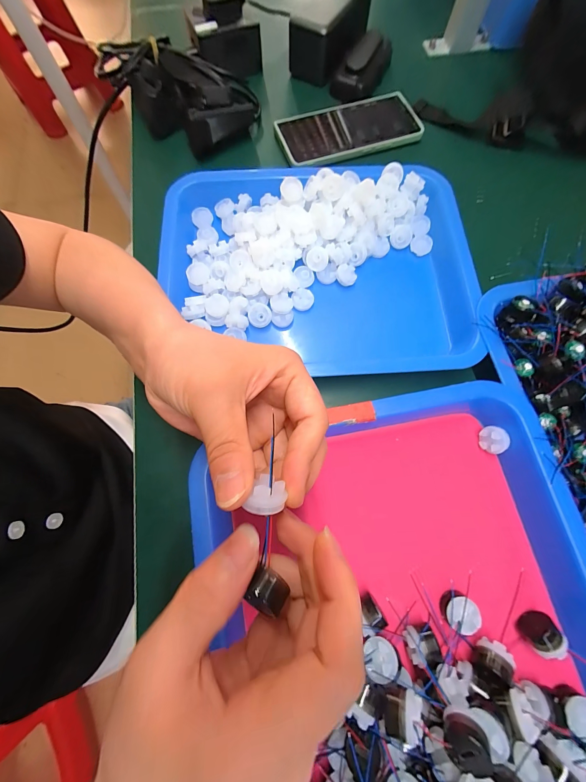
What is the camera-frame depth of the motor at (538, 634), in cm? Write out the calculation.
Edge pixels: (521, 613), (565, 657)
Actual span across the line of sight ≈ 4.2 cm
Span in the image = √((565 - 521)² + (657 - 613)²) = 62 px
Focal length ≈ 290 px
Depth = focal length × actual span / span in the image = 290 × 4.2 / 62 = 19.6 cm
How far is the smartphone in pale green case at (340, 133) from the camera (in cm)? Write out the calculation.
Edge pixels: (281, 149), (417, 115)
Actual span across the line of sight ≈ 16.6 cm
Span in the image = √((417 - 281)² + (149 - 115)²) = 140 px
Depth = focal length × actual span / span in the image = 290 × 16.6 / 140 = 34.4 cm
